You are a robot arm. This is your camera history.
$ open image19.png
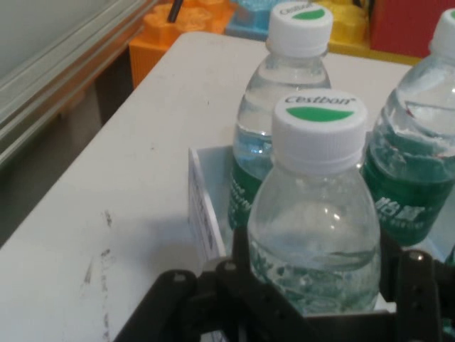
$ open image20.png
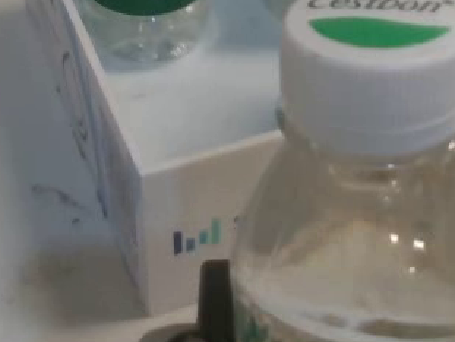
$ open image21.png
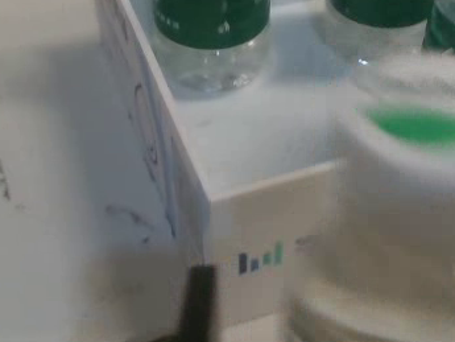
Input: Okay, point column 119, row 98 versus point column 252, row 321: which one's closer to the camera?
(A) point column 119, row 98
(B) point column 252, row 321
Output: B
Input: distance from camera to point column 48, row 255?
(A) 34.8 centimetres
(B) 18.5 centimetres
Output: A
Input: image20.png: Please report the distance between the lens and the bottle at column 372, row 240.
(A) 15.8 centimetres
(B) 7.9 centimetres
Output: A
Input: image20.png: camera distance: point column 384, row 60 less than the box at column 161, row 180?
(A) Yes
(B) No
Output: A
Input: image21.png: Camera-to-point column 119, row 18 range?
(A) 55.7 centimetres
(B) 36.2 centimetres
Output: B
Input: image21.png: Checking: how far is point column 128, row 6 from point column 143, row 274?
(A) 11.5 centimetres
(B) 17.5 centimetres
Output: A
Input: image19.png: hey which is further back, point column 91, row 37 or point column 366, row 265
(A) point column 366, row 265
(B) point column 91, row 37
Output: B
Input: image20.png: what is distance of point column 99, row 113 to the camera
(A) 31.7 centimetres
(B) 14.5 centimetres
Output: A
